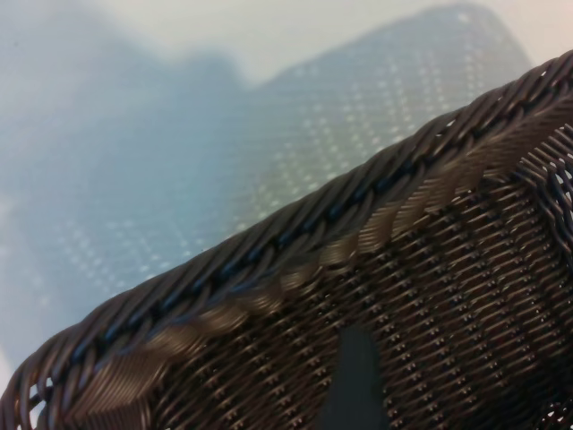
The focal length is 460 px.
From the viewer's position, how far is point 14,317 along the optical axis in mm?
236

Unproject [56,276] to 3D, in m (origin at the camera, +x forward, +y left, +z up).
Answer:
(0.239, 0.121, -0.038)

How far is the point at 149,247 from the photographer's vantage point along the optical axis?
24.8cm

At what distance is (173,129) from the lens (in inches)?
9.88

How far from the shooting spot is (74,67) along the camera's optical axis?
24.6 centimetres

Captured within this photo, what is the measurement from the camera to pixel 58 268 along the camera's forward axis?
23.9cm

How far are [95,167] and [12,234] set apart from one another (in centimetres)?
5.2

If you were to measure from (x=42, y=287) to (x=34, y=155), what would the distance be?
2.64 inches

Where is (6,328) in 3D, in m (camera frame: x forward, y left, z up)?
(0.235, 0.144, -0.063)

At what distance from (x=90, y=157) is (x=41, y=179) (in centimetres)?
2.6

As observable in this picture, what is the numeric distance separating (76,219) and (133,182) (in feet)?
0.112

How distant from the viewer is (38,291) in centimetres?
23.7

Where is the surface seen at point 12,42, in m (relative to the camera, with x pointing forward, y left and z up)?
(0.239, 0.143, 0.082)

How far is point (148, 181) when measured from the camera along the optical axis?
0.249 meters

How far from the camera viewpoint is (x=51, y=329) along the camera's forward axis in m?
0.239

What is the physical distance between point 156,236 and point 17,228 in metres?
0.067

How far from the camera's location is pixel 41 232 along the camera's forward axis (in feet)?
0.778
